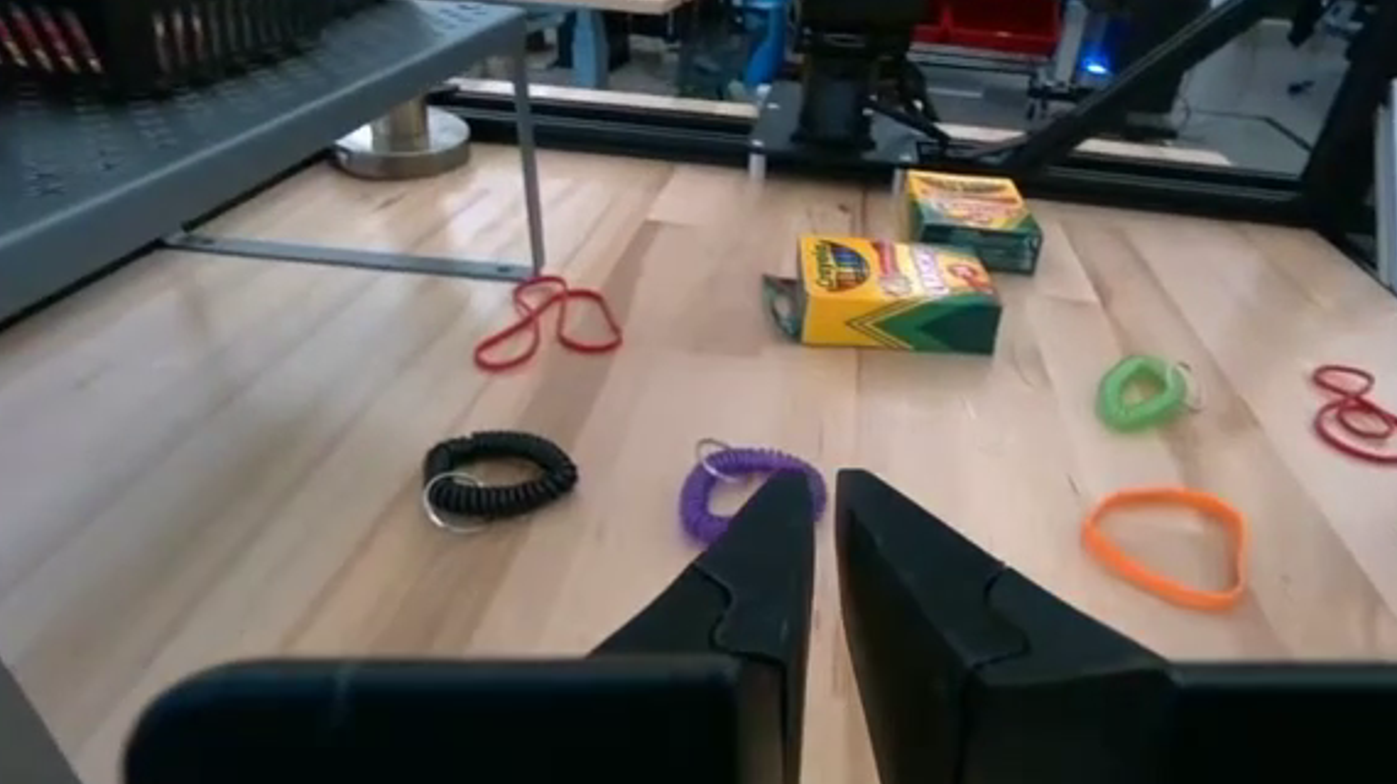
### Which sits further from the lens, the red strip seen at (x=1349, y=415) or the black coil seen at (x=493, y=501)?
Measured from the camera, the farther of the black coil seen at (x=493, y=501) and the red strip seen at (x=1349, y=415) is the red strip.

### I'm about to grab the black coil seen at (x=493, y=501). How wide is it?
The breadth of the black coil seen at (x=493, y=501) is about 2.1 in.

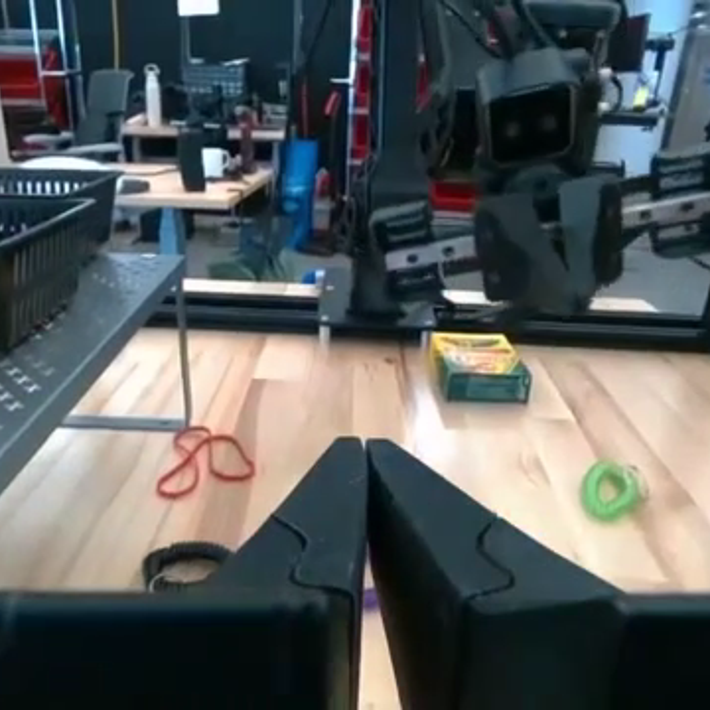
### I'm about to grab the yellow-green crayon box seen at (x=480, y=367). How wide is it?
The breadth of the yellow-green crayon box seen at (x=480, y=367) is about 3.2 in.

